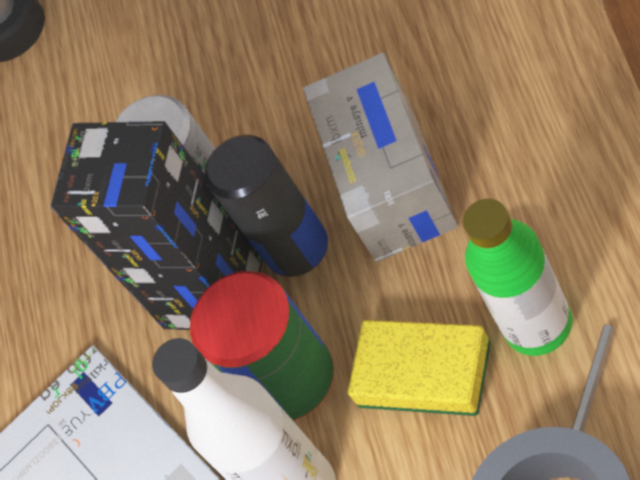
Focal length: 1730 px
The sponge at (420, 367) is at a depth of 1.24 m.
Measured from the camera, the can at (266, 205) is 1.25 m away.
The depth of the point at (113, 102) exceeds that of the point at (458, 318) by 0.20 m.
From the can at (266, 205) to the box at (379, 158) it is 0.09 m.
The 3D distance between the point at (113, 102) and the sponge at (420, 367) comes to 0.40 m.
